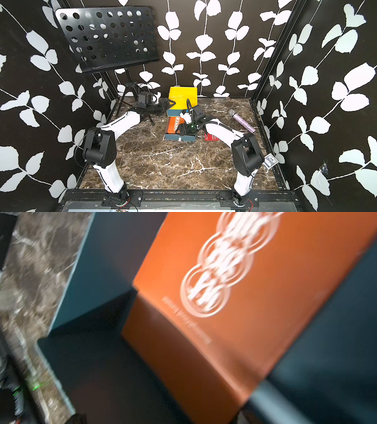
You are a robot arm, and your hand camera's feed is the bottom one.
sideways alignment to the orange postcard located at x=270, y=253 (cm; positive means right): 7.9
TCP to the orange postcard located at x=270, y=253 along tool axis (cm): 8.9
